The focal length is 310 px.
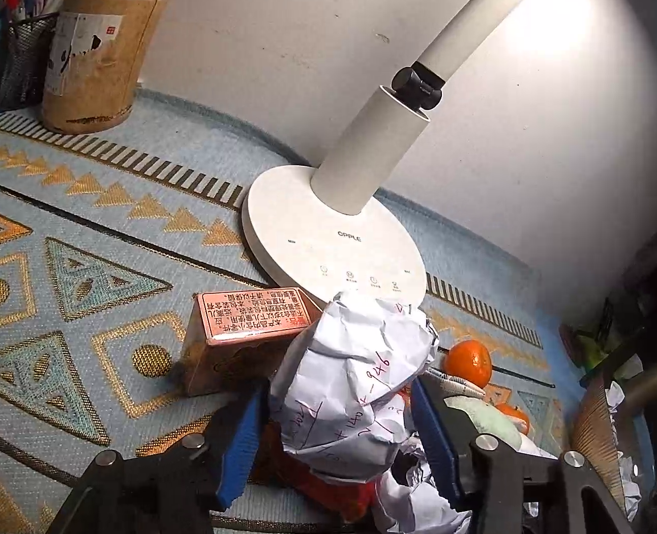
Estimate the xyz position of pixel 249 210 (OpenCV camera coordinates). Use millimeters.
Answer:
(-51, -38, 197)

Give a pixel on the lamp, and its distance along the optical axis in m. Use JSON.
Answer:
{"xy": [337, 246], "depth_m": 0.220}

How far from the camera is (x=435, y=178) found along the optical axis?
31.5 centimetres

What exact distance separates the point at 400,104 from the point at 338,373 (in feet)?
0.59

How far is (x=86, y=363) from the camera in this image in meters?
0.10

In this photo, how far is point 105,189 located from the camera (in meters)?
0.17

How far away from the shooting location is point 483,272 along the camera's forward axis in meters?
0.37

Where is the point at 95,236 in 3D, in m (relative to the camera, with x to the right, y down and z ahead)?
(-0.135, -0.022, 0.144)

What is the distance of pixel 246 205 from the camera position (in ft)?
0.67

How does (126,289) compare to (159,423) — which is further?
(126,289)

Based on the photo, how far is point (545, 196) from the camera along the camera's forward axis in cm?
31.3

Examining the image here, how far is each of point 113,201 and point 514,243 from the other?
1.436 ft

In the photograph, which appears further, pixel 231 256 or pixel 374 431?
pixel 231 256

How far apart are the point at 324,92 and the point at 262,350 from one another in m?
0.25

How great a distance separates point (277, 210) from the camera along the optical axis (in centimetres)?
21.1

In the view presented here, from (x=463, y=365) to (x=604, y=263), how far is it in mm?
414

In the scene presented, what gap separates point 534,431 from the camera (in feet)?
0.76

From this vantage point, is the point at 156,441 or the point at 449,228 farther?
the point at 449,228

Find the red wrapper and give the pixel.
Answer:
(337,490)
